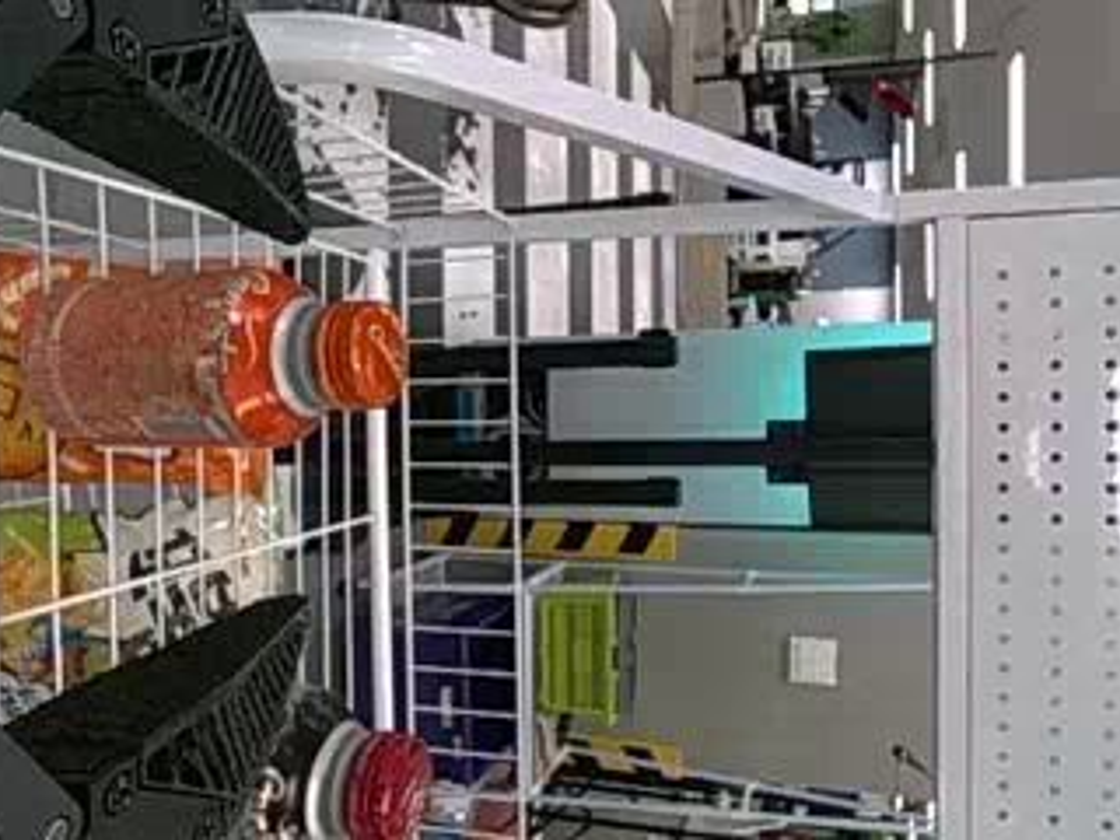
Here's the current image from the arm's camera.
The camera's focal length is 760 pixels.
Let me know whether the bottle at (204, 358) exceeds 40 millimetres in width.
yes
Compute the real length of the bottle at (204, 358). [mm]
137
